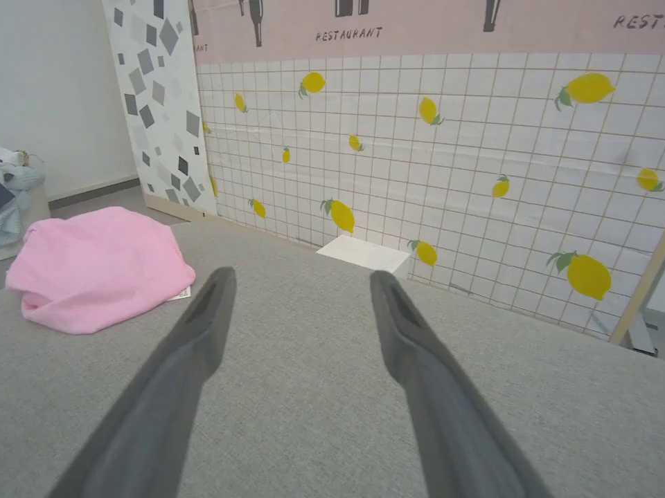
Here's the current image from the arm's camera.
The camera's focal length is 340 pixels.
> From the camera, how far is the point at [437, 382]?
7.2 cm.
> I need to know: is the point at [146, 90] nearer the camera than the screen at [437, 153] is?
Nope.
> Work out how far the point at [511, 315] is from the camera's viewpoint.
37.3 cm.
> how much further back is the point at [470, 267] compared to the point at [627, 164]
22.6 cm.
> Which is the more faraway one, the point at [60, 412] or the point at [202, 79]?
The point at [202, 79].
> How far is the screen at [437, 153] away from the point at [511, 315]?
53.1 cm.
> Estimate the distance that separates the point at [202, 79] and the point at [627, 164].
113.2 cm.
